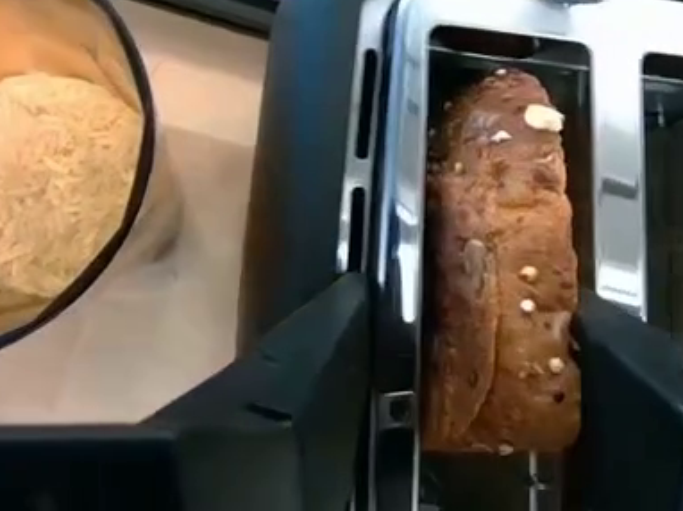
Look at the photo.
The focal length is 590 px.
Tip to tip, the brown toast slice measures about 6.7 cm.
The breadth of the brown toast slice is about 2.3 cm.
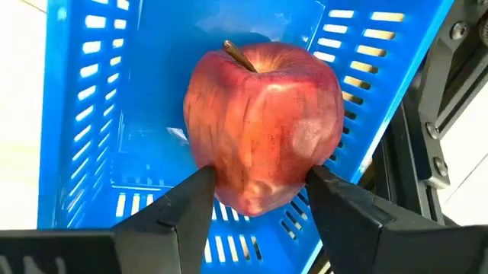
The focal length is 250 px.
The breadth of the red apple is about 6.6 cm.
